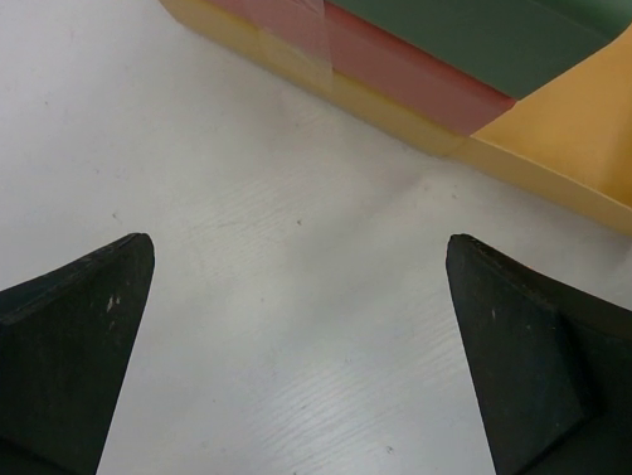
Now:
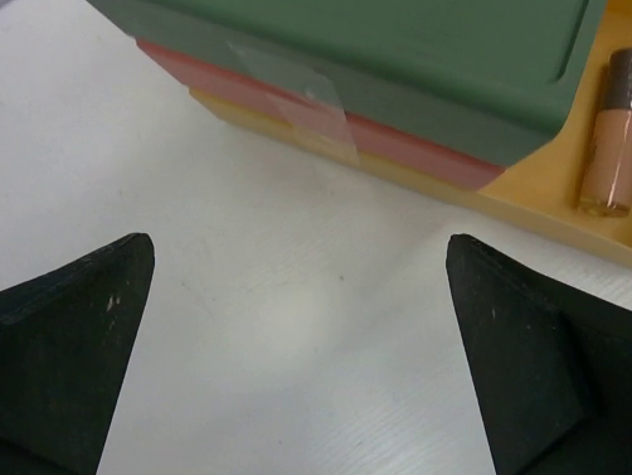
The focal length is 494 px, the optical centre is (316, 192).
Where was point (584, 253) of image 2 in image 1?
[570, 217]
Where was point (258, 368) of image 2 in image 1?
[196, 317]
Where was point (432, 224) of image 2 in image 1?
[408, 175]
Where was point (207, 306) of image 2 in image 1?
hidden
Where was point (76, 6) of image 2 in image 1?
out of view
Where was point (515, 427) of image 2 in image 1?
on the gripper
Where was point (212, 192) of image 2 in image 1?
[156, 112]
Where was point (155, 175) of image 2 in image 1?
[90, 86]
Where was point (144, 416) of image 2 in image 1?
hidden
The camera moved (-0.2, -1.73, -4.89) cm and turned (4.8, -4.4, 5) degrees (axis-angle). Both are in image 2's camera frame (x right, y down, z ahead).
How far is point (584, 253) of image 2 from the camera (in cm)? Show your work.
In image 1: (570, 217)
Lens distortion: small
Corrected for the turn = (570, 217) rotated by (-4.8, 4.4, -5) degrees = (625, 236)
Disparity in x = 625 - 584 = 41 px
Pixels from centre = 625 - 316 = 309 px
Depth = (focal length · move right - pixels from centre · move ahead) / disparity = (494 · (-0.2) - 309 · (-4.89)) / 41 = (-98.8 - (-1511.01)) / 41 = 1412.21 / 41 = 34.4 cm
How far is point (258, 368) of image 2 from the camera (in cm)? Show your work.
In image 1: (196, 317)
Lens distortion: small
Corrected for the turn = (196, 317) rotated by (-4.8, 4.4, -5) degrees = (246, 368)
Disparity in x = 246 - 258 = -12 px
Pixels from centre = 246 - 316 = -70 px
Depth = (focal length · move right - pixels from centre · move ahead) / disparity = (494 · (-0.2) - (-70) · (-4.89)) / (-12) = (-98.8 - 342.3) / (-12) = -441.1 / (-12) = 36.8 cm
